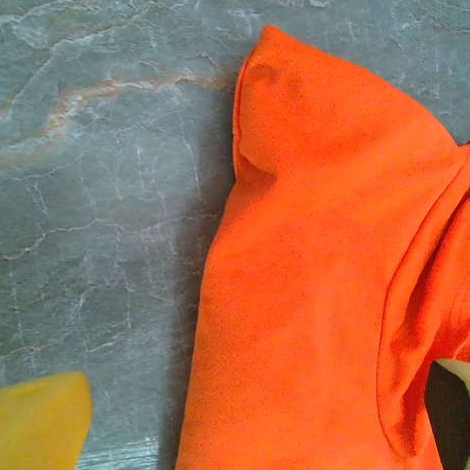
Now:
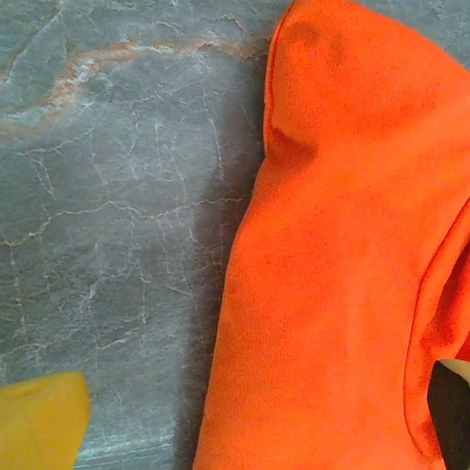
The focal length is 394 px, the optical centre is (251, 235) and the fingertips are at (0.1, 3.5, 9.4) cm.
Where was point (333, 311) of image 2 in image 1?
[303, 319]
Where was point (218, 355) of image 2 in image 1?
[195, 360]
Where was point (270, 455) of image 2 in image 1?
[247, 453]
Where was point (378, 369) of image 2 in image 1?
[349, 372]
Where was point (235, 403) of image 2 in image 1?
[212, 404]
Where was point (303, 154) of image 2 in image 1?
[268, 178]
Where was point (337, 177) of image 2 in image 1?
[300, 198]
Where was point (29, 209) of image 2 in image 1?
[25, 227]
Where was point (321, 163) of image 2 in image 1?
[285, 186]
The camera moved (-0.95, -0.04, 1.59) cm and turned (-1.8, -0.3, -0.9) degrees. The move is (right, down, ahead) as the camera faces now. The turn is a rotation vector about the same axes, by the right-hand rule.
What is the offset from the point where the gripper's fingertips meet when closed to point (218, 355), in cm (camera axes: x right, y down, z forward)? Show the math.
Match in image 1: (195, 360)
Lens distortion: small
Without the rotation = (195, 360) rotated by (1.8, 0.3, 0.9) degrees = (196, 346)
Disparity in x = 196 - 218 = -22 px
Pixels from centre = 196 - 251 = -55 px
Depth = (focal length * move right - pixels from centre * move ahead) / disparity = (394 * (-0.95) - (-55) * 1.59) / (-22) = (-374.3 - (-87.45)) / (-22) = -286.85 / (-22) = 13.0 cm
Right of the camera = (x - centre x) * depth / focal length = (218 - 251) * 13.0 / 394 = -1.1 cm
Down from the camera = (y - centre y) * depth / focal length = (355 - 235) * 13.0 / 394 = 4.0 cm
From the fingertips = (right, down, depth) - fingertips = (-1.1, 4.0, 13.0) - (0.1, 3.5, 9.4) = (-1.2, 0.5, 3.6) cm
If I closed now, would that point be between the fingertips? no
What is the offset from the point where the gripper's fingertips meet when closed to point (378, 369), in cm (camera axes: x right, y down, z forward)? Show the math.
Match in image 1: (349, 372)
Lens distortion: small
Without the rotation = (349, 372) rotated by (1.8, 0.3, 0.9) degrees = (348, 360)
Disparity in x = 348 - 378 = -30 px
Pixels from centre = 348 - 251 = 97 px
Depth = (focal length * move right - pixels from centre * move ahead) / disparity = (394 * (-0.95) - 97 * 1.59) / (-30) = (-374.3 - 154.23) / (-30) = -528.53 / (-30) = 17.6 cm
Right of the camera = (x - centre x) * depth / focal length = (378 - 251) * 17.6 / 394 = 5.7 cm
Down from the camera = (y - centre y) * depth / focal length = (369 - 235) * 17.6 / 394 = 6.0 cm
From the fingertips = (right, down, depth) - fingertips = (5.7, 6.0, 17.6) - (0.1, 3.5, 9.4) = (5.6, 2.5, 8.2) cm
If I closed now, would that point be between the fingertips? no
